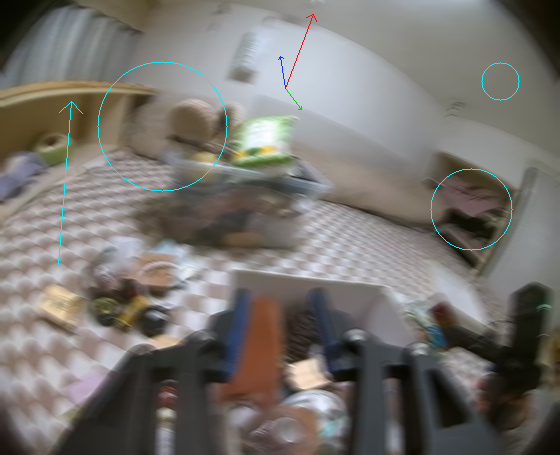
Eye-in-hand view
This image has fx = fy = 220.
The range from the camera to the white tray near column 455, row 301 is 0.60 m.
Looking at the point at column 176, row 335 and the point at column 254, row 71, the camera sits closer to the point at column 176, row 335.
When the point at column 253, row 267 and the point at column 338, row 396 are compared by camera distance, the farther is the point at column 253, row 267.
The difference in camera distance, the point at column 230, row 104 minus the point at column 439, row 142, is -0.87 m.
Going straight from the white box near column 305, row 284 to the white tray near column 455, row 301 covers 0.75 m.
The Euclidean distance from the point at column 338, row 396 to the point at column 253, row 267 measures 0.32 m.
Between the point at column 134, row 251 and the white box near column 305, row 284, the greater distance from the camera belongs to the point at column 134, row 251.
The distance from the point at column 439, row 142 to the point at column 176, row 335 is 1.99 m.
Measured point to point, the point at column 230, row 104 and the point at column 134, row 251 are 0.36 m apart.
